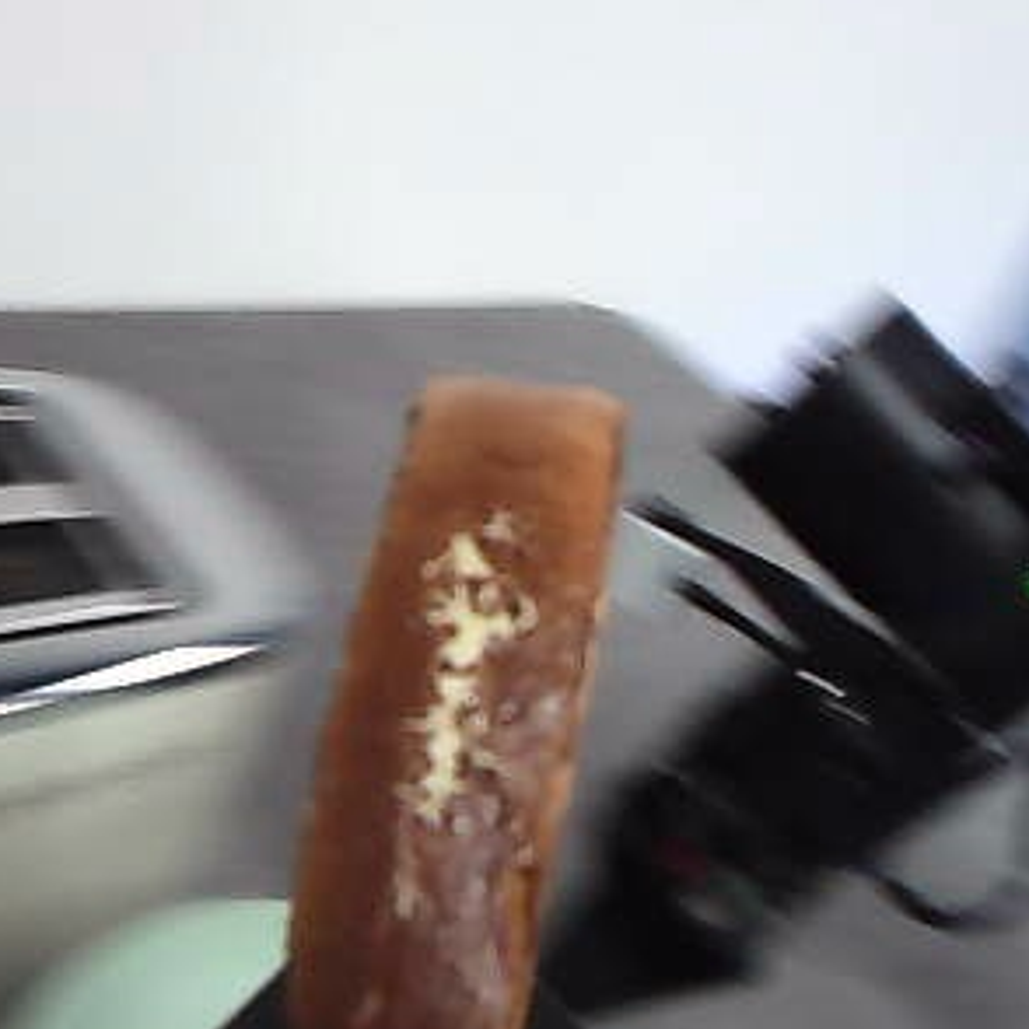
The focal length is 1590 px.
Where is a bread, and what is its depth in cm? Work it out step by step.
Location: (446, 764)
Edges: (309, 821), (546, 865)
Size in the image = √((546 − 309)² + (865 − 821)²) = 241 px
Real size ≈ 1.5 cm
Depth = focal length × real size / size in the image = 1590 × 1.5 / 241 = 9.9 cm
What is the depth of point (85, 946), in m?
0.472
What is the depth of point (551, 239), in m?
1.141
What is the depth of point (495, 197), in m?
1.082
